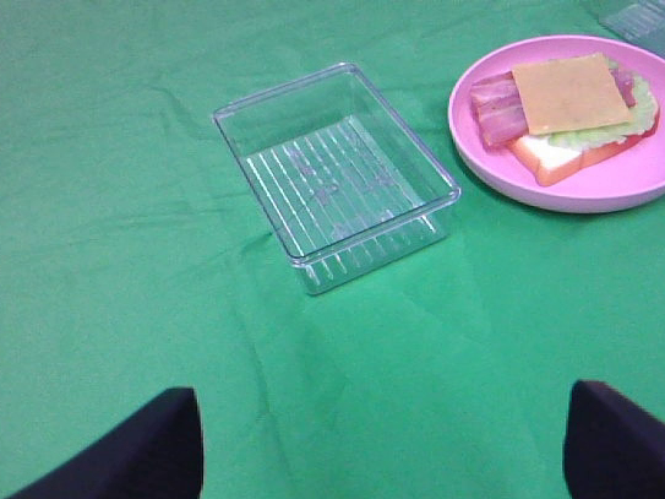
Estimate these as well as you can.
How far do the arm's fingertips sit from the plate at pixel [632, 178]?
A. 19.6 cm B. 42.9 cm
B
